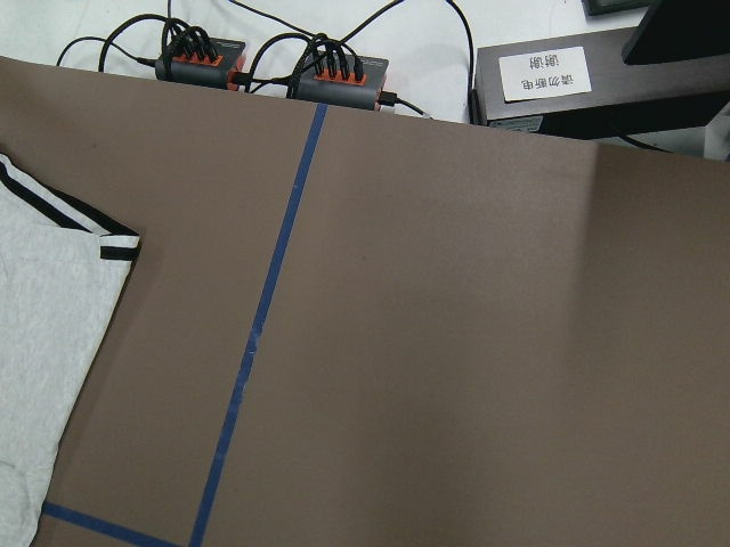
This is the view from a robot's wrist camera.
Let me know the depth of the spot at pixel [177, 129].
50.7 centimetres

Please report the distance between the lens and the spot at pixel [332, 111].
48.7 centimetres

Could you estimate how far the spot at pixel [57, 162] is from the camera?
51.9 centimetres

In this image, is the spot at pixel [483, 114] over 100 centimetres away from the camera?
no

How far do you reckon the spot at pixel [705, 275] is from the spot at pixel [177, 129]?
47.8 centimetres

Distance from camera to the spot at pixel [705, 275]: does it exceed 90 centimetres?
no

